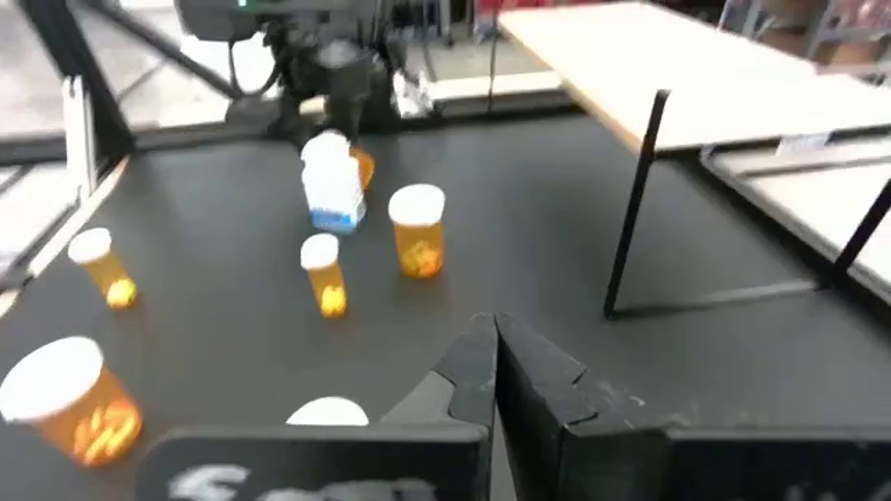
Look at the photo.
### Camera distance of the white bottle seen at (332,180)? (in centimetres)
42.9 centimetres

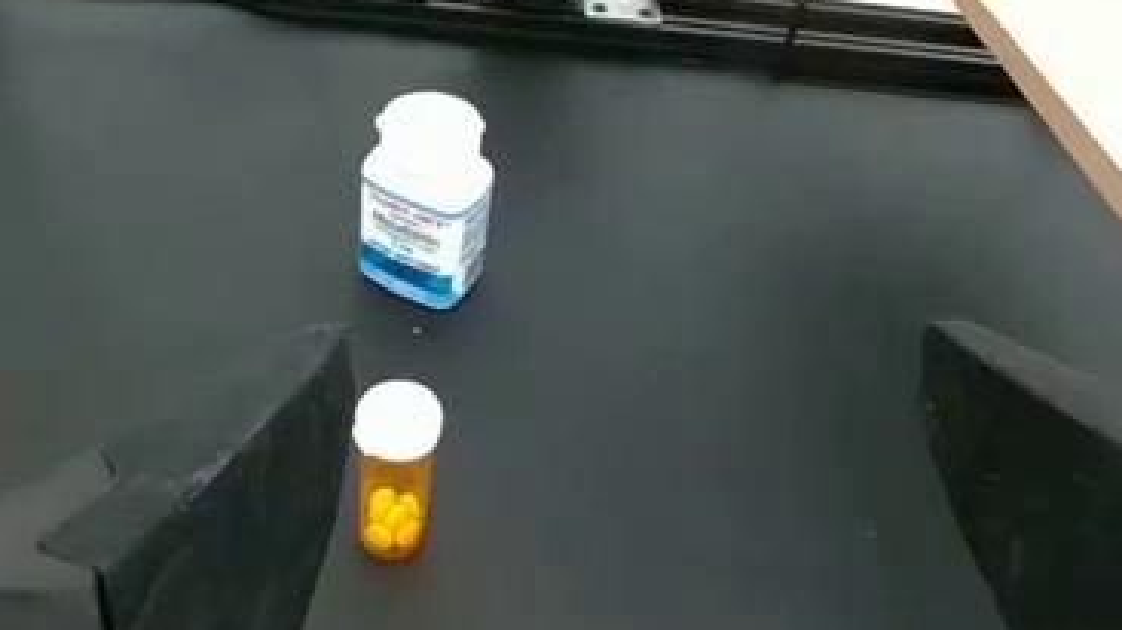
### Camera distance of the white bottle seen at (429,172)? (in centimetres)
39.0 centimetres

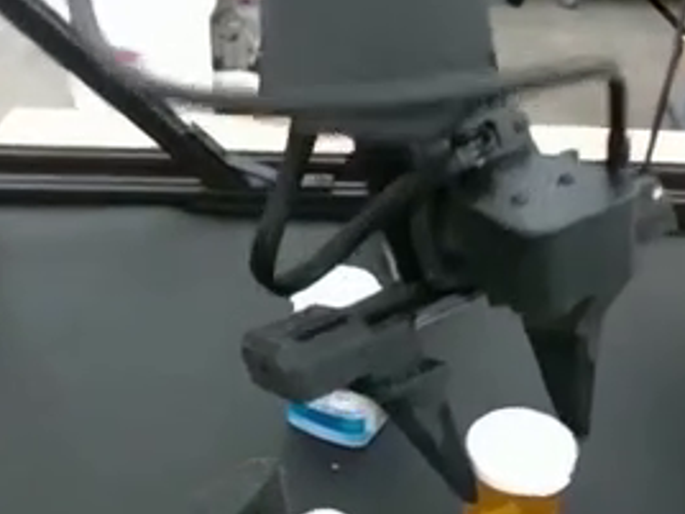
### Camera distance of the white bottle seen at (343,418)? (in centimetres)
41.5 centimetres

